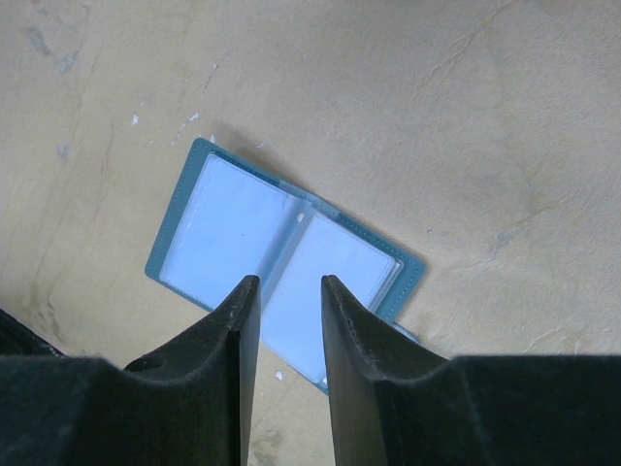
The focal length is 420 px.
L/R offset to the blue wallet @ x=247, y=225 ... Left 2.7cm
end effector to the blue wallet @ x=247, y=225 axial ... 8.7cm
